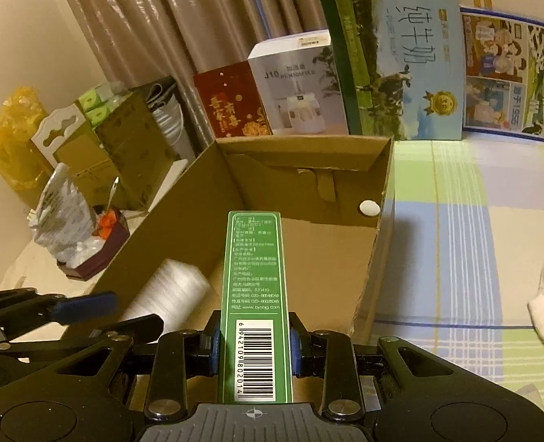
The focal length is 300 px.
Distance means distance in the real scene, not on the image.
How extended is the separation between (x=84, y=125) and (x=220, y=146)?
1.155 meters

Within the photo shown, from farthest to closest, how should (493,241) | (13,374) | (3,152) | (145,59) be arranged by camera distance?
(145,59) → (3,152) → (493,241) → (13,374)

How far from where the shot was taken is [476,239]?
0.308 meters

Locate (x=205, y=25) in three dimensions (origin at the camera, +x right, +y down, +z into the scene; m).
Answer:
(-0.295, -0.936, 1.218)

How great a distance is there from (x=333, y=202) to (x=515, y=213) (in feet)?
0.837

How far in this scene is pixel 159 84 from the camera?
51.37 inches

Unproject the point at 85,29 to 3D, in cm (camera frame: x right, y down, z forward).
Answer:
(-103.0, -113.1, 125.9)

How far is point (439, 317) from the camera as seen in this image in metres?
0.261

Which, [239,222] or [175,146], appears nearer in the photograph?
[239,222]

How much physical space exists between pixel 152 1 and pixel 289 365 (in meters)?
1.593

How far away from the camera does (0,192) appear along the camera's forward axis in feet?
3.466

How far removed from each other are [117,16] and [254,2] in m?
0.779

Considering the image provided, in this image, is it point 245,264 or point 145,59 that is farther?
point 145,59

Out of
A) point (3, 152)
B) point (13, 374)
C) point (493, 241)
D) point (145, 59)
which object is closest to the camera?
point (13, 374)

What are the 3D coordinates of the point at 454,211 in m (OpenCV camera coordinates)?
(0.236, -0.017, 0.347)

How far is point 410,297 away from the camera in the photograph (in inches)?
11.33

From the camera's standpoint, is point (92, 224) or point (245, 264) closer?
point (245, 264)

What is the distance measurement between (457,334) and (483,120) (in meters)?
0.390

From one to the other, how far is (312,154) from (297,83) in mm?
198

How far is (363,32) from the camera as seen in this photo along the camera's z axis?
36.1 centimetres

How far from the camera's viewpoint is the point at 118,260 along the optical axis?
0.830 feet

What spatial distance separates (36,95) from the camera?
1.050 m

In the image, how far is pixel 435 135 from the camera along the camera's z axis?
0.450 meters
